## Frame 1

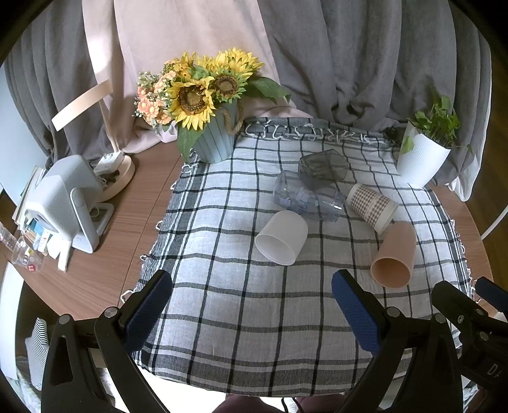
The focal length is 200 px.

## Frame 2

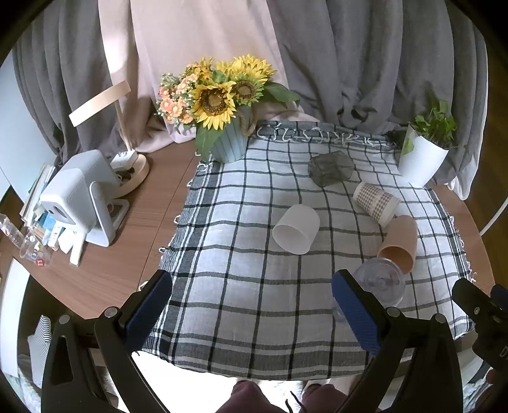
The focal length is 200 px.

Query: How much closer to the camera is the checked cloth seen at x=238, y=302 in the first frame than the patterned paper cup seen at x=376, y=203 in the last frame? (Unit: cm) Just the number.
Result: 5
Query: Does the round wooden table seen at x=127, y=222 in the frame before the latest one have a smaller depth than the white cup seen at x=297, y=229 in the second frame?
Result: no
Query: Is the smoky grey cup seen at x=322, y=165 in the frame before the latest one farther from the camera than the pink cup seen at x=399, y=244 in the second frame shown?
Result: yes
